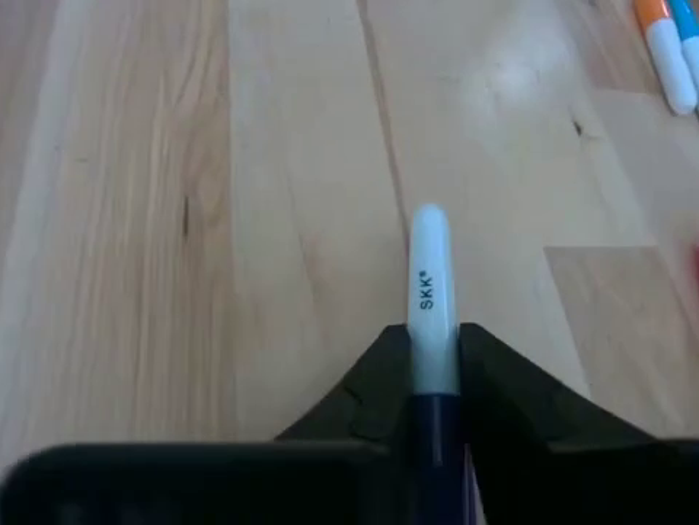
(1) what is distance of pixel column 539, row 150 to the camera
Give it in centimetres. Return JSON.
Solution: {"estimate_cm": 13.1}
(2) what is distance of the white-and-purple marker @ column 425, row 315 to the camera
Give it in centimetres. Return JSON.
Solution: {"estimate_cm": 9.4}
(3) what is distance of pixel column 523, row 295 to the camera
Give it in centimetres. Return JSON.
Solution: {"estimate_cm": 10.6}
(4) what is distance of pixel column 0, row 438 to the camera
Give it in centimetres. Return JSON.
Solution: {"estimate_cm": 7.7}
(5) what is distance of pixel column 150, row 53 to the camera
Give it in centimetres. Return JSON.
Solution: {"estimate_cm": 11.5}
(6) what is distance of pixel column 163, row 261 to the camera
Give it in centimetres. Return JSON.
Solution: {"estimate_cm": 9.3}
